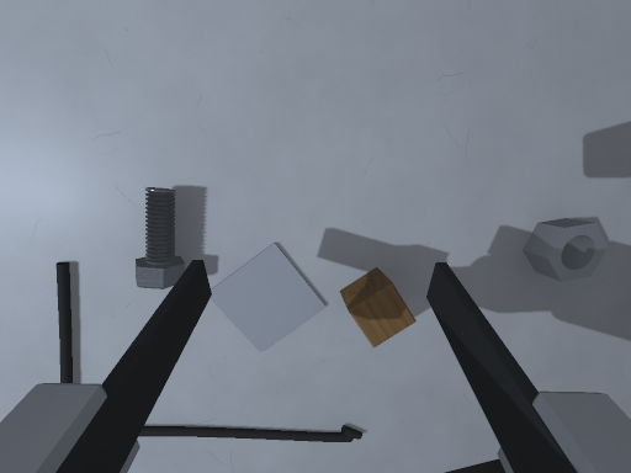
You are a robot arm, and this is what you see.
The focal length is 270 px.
| closer to viewer the tile located at <266, 297> vs the bolt located at <159, 242> | the bolt |
| the cube located at <376, 307> depth value | 16.3 centimetres |
| point <629, 276> camera depth | 21.5 centimetres |
| camera-to-point <11, 334> distance | 17.8 centimetres |
| 3D dist the cube located at <376, 307> to the bolt located at <159, 242> | 13.4 centimetres |
| depth to point <293, 456> | 22.1 centimetres |
